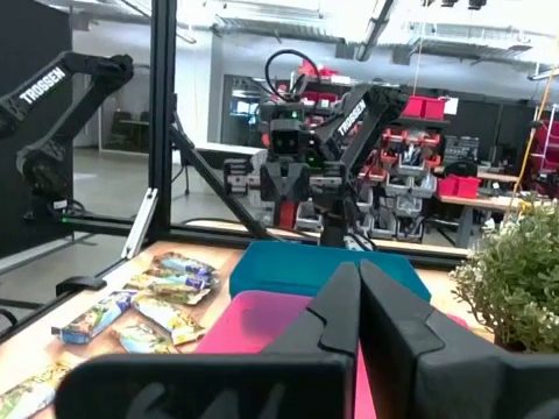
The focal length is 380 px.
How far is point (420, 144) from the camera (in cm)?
230.6
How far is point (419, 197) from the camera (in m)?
2.279
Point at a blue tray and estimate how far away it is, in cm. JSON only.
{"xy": [289, 268], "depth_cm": 63.8}
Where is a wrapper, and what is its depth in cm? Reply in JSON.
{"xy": [98, 318], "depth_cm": 44.8}
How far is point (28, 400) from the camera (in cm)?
31.5
